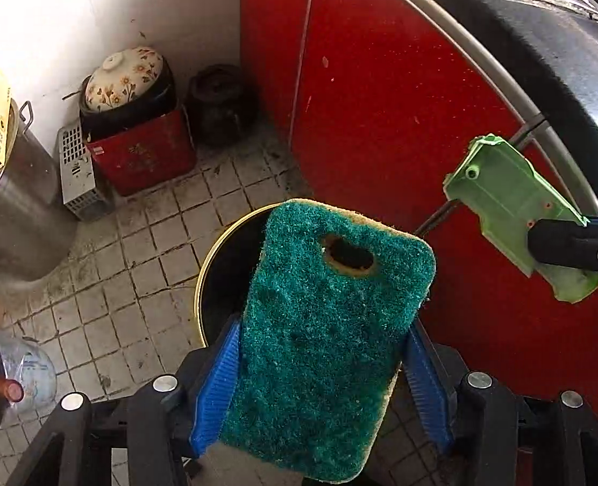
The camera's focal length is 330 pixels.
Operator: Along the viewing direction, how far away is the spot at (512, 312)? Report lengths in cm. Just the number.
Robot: 30.7
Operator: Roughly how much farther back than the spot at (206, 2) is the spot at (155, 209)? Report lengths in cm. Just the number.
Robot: 20.8
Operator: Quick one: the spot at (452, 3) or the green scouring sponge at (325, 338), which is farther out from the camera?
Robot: spot at (452, 3)
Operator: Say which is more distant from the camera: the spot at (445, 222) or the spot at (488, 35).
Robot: spot at (445, 222)
